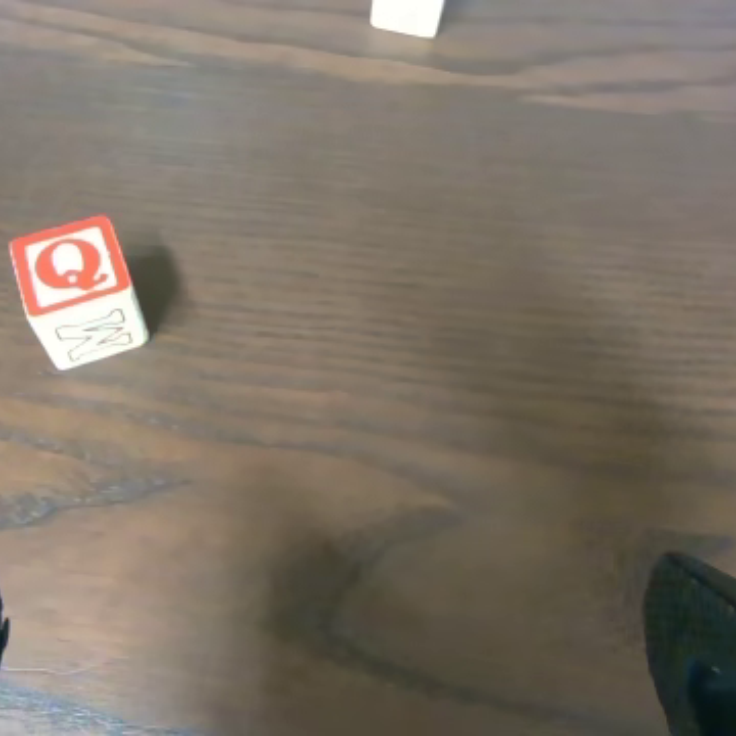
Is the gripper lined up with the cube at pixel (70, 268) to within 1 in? No.
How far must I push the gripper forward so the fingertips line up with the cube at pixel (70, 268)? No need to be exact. 11 cm.
